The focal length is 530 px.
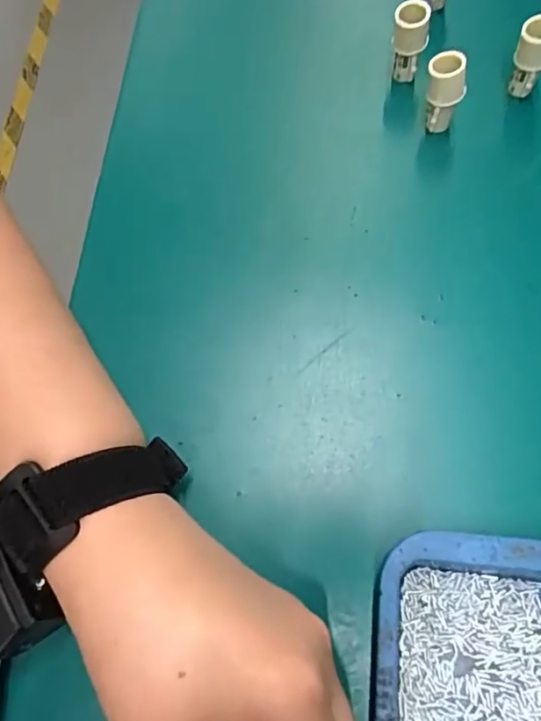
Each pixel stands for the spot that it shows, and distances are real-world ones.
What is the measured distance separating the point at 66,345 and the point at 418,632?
194 mm

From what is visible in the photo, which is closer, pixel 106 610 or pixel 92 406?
pixel 106 610

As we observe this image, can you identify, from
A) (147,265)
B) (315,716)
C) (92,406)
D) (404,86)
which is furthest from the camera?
(147,265)

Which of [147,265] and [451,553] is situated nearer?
[451,553]

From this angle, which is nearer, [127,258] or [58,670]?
[58,670]

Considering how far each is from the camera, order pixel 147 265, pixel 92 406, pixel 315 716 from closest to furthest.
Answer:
1. pixel 315 716
2. pixel 92 406
3. pixel 147 265

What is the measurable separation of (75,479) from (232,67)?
85.6 centimetres

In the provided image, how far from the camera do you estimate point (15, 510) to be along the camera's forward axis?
193 millimetres

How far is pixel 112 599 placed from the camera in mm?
178

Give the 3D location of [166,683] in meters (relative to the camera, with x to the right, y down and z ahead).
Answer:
(-0.034, 0.105, 0.170)

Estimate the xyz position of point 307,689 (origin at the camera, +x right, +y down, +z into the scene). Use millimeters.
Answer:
(12, 106, 168)

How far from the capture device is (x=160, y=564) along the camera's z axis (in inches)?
7.44

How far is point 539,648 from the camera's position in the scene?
0.222m

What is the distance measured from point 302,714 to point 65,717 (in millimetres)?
126

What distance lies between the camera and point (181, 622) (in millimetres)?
177

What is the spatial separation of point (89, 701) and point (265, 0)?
2.655 ft

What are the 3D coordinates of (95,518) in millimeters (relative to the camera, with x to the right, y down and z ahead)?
(-64, 58, 191)

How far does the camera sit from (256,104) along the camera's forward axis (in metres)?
1.062

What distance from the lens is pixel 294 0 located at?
0.743 metres

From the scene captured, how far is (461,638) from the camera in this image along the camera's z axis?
0.741 feet

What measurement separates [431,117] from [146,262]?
1.912 feet

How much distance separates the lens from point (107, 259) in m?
0.814
